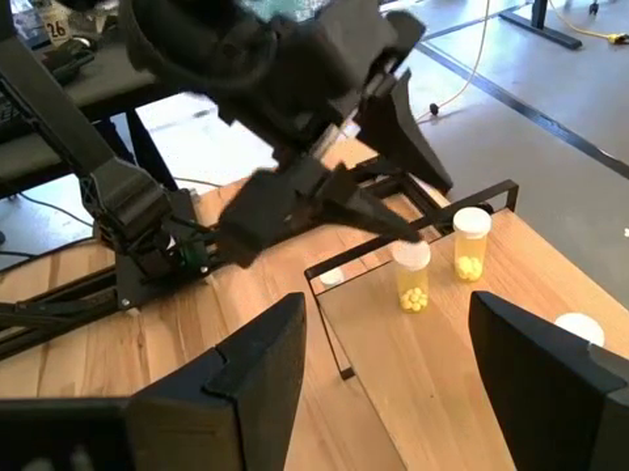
Taken left-right from the claw, the yellow medicine bottle @ (472, 220) is located 7 cm to the right.
The along-axis distance from the fingertips to the yellow medicine bottle @ (472, 220) works out to 20 cm.
